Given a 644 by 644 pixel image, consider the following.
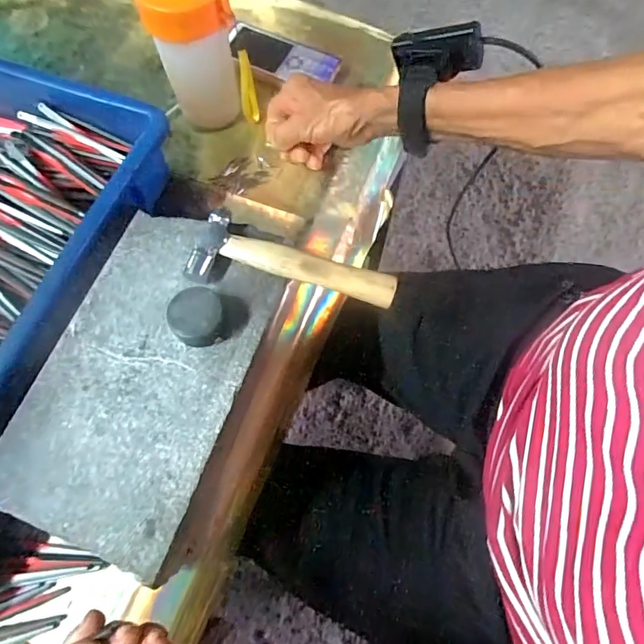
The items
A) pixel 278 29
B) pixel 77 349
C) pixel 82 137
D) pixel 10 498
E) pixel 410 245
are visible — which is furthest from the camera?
pixel 410 245

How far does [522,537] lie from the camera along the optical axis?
0.276m

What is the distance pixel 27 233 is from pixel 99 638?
0.931 feet

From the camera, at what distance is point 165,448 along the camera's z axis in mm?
305

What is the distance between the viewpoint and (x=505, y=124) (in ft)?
1.123

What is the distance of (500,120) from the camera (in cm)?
34.2

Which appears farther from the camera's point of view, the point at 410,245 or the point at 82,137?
the point at 410,245

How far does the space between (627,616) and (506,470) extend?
0.106 m

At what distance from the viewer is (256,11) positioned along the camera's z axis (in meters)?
0.519

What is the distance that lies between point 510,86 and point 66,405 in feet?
1.233

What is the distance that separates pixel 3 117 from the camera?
17.79 inches

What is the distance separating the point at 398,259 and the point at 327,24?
0.569 m

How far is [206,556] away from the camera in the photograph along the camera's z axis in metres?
0.340

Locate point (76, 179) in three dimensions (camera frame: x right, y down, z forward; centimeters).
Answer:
(-20.3, -11.7, 38.7)

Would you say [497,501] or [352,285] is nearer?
[497,501]

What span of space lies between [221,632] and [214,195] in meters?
0.348

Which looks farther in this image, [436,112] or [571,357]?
[436,112]

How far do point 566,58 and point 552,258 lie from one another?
2.126ft

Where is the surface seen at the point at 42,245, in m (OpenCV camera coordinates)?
(-0.216, -0.059, 0.362)

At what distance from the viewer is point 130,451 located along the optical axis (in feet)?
0.996

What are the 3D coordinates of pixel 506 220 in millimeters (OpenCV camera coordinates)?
(419, -230, 1061)

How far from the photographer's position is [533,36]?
4.235 ft

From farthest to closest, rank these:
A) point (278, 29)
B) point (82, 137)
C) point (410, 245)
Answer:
point (410, 245)
point (278, 29)
point (82, 137)
